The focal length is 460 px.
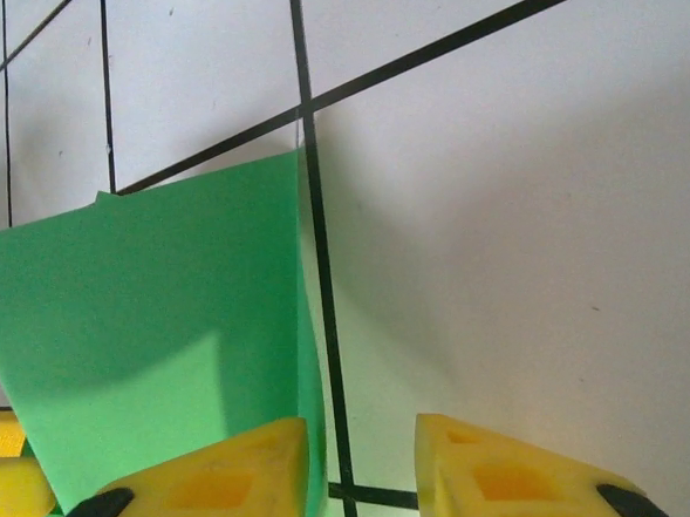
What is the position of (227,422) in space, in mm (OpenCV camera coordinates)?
(-34, 47, 132)

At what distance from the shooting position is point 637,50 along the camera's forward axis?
0.270 ft

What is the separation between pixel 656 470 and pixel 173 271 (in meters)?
0.125

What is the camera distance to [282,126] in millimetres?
131

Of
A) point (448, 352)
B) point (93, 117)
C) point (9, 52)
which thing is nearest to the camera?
point (448, 352)

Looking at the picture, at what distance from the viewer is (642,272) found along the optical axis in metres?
0.080

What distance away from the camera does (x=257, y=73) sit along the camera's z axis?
0.454 ft

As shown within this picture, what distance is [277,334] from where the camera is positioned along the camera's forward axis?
126 mm

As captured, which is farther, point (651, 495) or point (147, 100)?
point (147, 100)

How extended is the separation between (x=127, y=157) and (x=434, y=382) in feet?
0.472

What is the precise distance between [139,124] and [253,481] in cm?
14.8

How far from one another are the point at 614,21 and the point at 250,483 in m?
0.101

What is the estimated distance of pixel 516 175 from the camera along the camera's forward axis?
0.307ft

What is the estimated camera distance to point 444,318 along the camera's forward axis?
101 millimetres

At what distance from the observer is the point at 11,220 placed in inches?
9.42

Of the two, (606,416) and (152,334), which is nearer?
(606,416)

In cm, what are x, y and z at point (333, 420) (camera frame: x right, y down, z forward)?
(-0.3, 4.1, 11.6)

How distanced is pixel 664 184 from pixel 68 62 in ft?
0.769

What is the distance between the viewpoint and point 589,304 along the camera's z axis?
85 millimetres

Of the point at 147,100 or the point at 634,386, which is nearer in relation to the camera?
the point at 634,386

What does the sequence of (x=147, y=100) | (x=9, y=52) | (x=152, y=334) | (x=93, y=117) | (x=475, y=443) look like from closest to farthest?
(x=475, y=443)
(x=152, y=334)
(x=147, y=100)
(x=93, y=117)
(x=9, y=52)

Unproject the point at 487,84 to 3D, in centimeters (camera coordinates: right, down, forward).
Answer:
(3.0, -3.7, 9.8)
